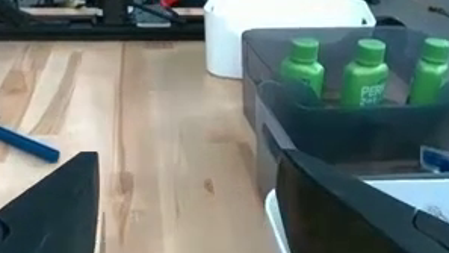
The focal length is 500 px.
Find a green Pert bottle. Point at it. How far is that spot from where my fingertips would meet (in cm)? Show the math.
Where the fingertips would meet: at (200, 178), depth: about 10.9 cm
Green Pert bottle: at (303, 68), depth: about 41.6 cm
Forward = object depth - fingertip depth = 41.6 - 10.9 = 30.7 cm
Right of the fingertips: about 11.7 cm
Down from the fingertips: about -4.0 cm
Straight-line distance = sqrt(forward^2 + right^2 + down^2) = sqrt(30.7^2 + 11.7^2 + (-4.0)^2) = 33.1 cm
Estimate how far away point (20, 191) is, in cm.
39.0
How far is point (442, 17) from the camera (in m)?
3.81
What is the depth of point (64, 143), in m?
0.46
